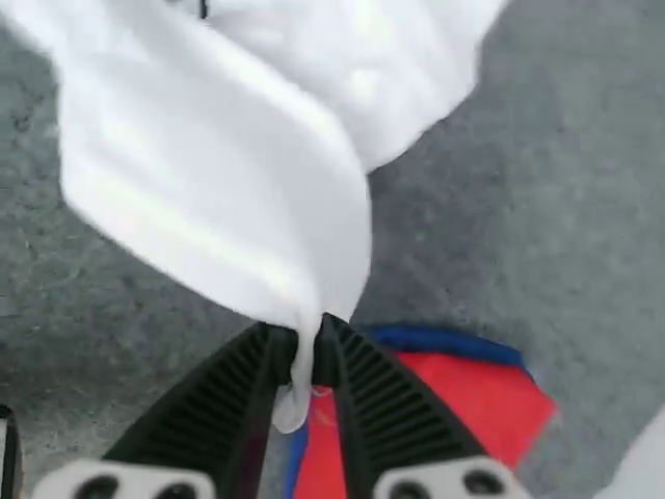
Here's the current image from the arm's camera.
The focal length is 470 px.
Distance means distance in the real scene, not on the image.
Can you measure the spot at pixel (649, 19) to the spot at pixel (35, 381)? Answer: 47.1cm
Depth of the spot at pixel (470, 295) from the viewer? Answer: 34.5cm
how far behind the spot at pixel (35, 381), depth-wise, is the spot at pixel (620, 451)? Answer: 19.4cm
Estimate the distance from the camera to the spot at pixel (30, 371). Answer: 25.2cm
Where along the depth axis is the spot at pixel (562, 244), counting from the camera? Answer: 36.5cm
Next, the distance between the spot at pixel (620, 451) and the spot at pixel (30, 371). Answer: 49.2cm
